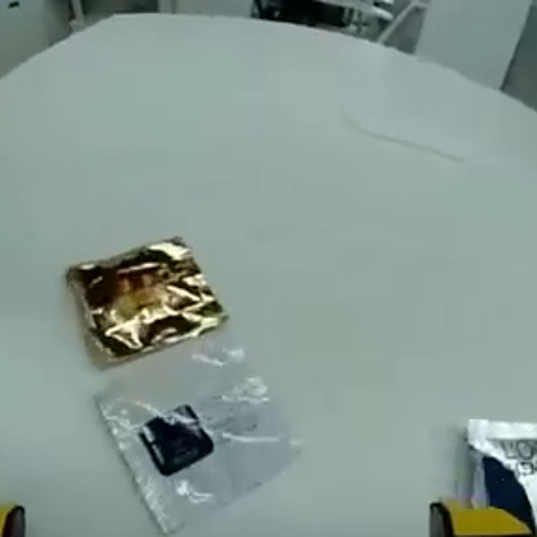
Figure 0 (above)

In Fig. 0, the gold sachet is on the left.
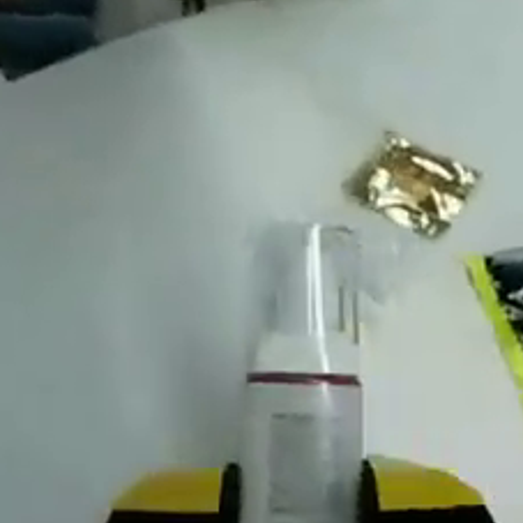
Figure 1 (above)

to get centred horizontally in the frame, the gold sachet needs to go left.
